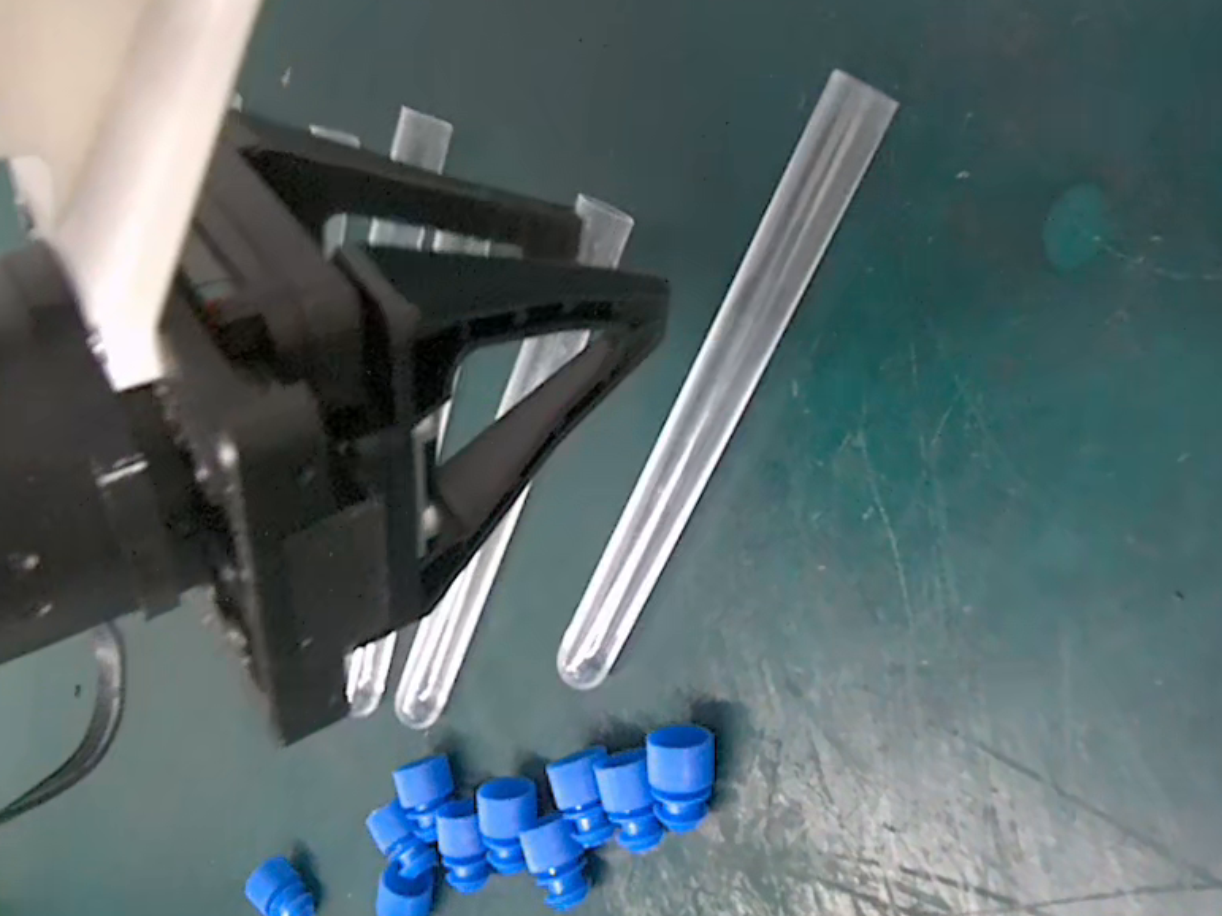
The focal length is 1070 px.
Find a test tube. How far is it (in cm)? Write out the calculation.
Position in the image: (851, 113)
Edge pixels: (578, 688), (866, 86)
Span in the image = √((866 - 578)² + (688 - 86)²) = 667 px
Physical span ≈ 15.6 cm
Distance from the camera = focal length · physical span / span in the image = 1070 · 15.6 / 667 = 25.0 cm
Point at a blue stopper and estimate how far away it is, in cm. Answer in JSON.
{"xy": [281, 893], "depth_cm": 35.0}
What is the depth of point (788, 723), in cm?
24.6
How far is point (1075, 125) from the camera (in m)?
0.211
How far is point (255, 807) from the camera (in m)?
0.376
